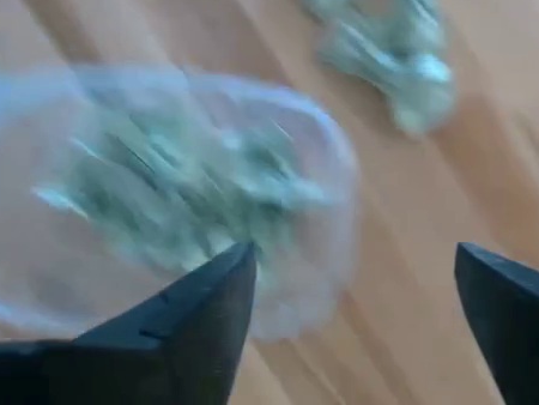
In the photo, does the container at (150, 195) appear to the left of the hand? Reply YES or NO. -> YES
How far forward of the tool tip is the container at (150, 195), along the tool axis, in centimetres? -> 7.6
